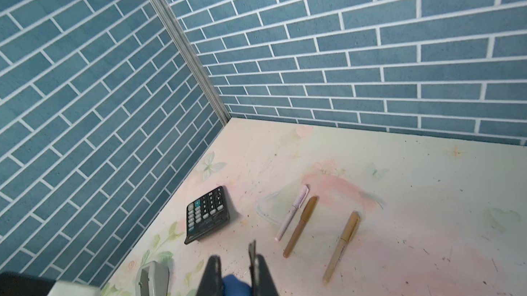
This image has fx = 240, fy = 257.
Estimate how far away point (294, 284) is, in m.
0.456
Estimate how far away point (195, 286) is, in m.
0.539
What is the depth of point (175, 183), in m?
0.861
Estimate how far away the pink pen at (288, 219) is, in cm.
53.0
